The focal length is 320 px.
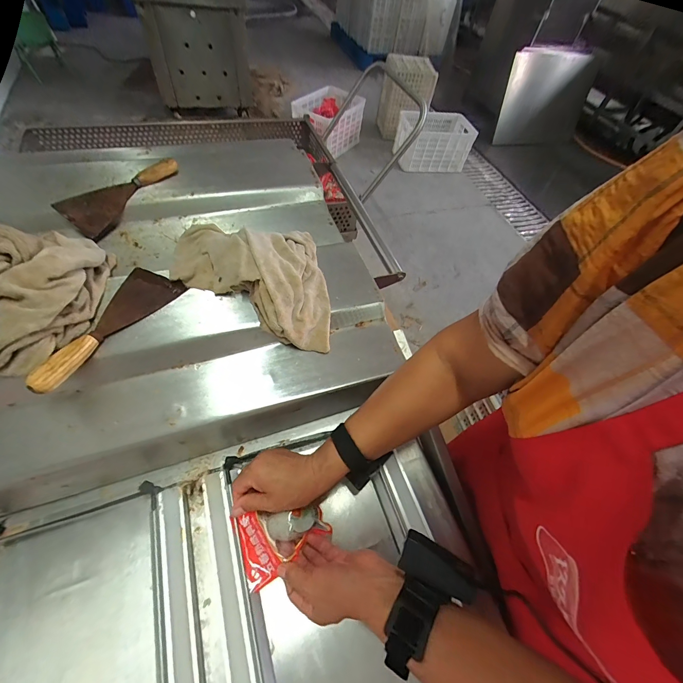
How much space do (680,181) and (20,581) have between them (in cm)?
69.5

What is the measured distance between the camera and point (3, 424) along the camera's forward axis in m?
0.37

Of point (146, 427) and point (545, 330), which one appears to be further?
point (146, 427)

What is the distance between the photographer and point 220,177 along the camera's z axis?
64.7 centimetres

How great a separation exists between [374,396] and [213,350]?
0.23 metres

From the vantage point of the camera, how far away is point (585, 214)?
0.21 meters

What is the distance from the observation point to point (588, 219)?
0.21 metres

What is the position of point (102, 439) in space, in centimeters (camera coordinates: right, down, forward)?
(-28.7, 11.8, 38.1)

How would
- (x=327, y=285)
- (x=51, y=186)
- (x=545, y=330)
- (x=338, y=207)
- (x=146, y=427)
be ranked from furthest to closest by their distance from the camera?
(x=338, y=207) > (x=51, y=186) > (x=327, y=285) > (x=146, y=427) > (x=545, y=330)

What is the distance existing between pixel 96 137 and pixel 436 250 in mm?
1640

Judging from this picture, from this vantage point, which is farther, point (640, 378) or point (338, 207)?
point (338, 207)

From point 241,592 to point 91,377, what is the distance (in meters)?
0.32

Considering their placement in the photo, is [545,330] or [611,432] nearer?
[611,432]

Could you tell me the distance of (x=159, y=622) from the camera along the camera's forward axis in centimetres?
34.9

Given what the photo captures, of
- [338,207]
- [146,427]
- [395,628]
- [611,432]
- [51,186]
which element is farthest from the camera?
[338,207]

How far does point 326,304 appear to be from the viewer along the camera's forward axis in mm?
482

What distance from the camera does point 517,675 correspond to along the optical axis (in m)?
0.25

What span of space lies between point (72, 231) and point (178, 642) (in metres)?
0.62

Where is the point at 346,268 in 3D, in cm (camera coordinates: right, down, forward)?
(0.8, -12.1, 52.6)

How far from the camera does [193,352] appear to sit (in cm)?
44.1

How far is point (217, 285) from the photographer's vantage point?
1.528ft

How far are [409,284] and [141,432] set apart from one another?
5.141ft

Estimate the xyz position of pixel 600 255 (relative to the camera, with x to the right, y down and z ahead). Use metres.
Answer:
(0.156, -0.052, 0.192)
